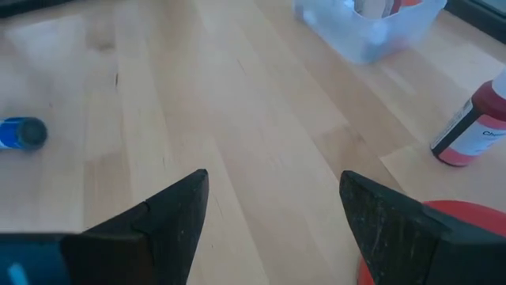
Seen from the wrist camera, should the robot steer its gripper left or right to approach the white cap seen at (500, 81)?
right
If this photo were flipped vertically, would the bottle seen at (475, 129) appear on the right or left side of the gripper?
right
